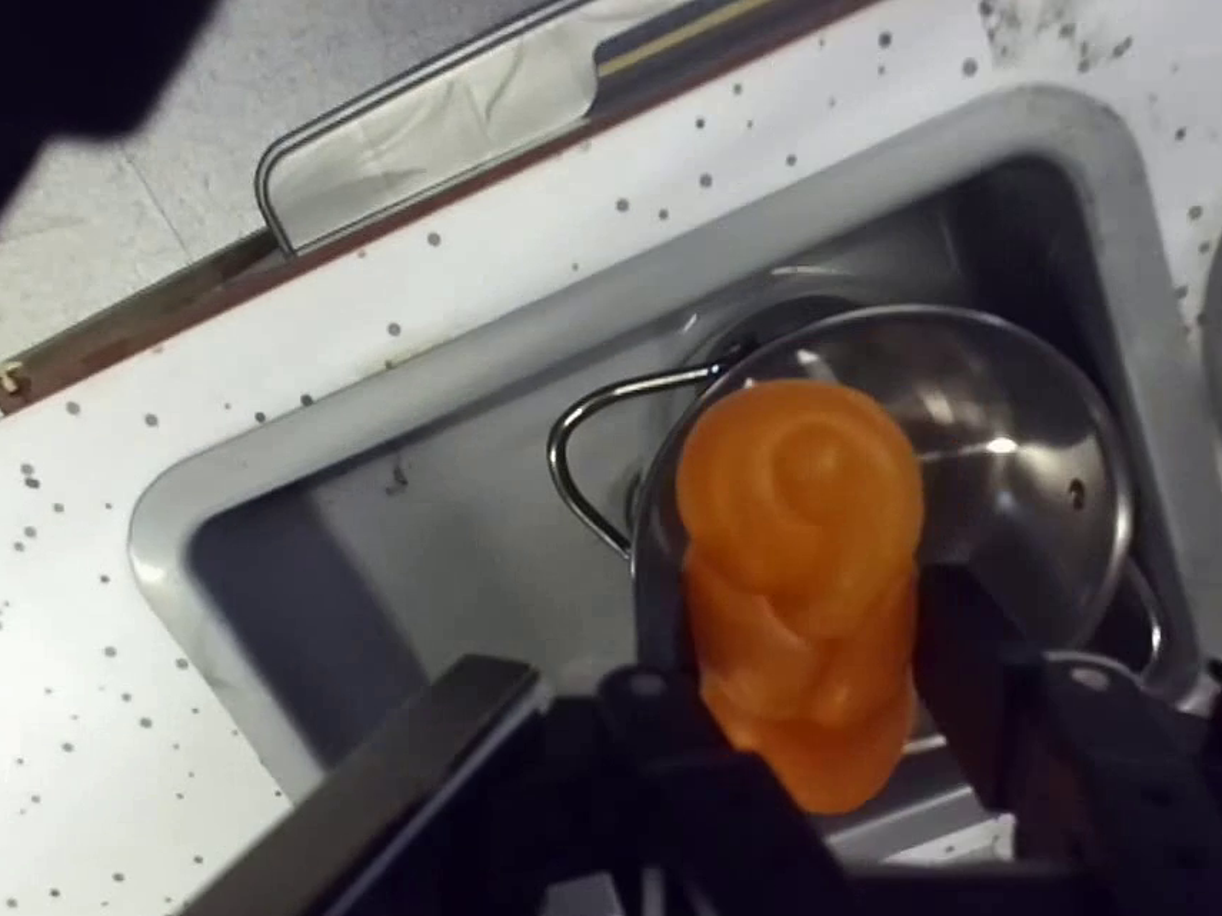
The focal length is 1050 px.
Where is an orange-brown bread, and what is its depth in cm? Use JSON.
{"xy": [802, 570], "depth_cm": 14.4}
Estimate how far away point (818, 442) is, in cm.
14.6
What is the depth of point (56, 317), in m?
0.922
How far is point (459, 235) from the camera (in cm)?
23.5
